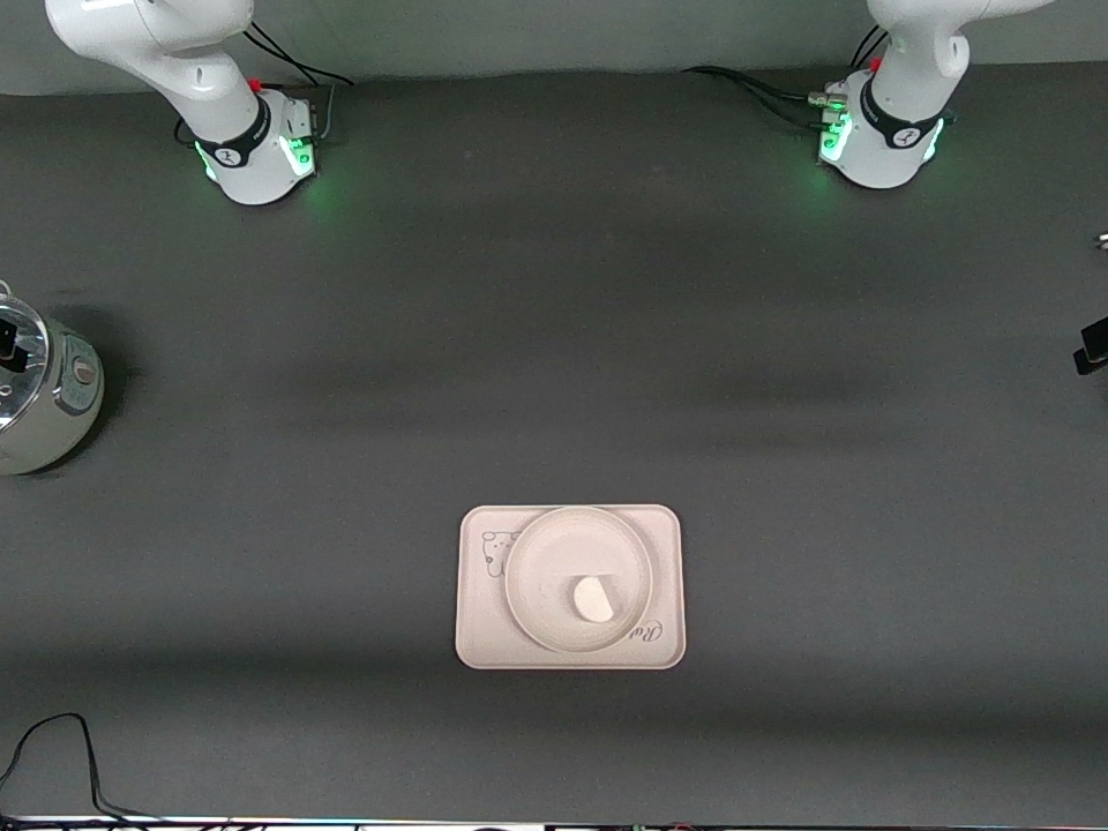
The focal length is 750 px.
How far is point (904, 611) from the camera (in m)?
0.99
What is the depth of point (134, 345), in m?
1.19
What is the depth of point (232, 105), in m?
1.10
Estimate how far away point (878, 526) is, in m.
1.03
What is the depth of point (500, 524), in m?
1.06
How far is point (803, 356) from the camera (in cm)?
112.6
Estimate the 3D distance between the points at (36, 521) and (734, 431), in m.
1.03
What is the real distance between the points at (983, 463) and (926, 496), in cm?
9.9
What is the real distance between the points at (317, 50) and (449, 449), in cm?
76.7
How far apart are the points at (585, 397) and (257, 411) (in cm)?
49.4
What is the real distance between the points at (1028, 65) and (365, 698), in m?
1.48
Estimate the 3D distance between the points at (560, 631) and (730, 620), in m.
0.23
